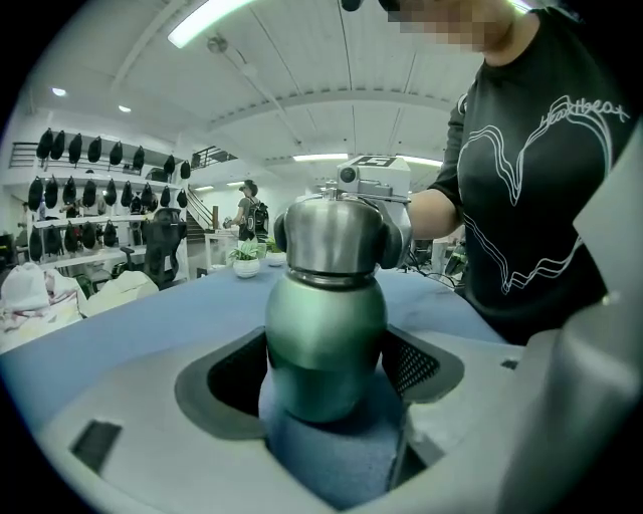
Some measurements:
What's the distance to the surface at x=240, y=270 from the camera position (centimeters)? 31.1
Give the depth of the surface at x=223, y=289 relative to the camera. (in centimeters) 26.3
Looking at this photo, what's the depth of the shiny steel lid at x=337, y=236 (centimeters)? 7.1
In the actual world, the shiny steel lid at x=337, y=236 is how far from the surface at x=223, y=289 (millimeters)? 290
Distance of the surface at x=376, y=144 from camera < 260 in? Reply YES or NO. YES.
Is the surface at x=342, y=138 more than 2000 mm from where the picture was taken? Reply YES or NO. YES.
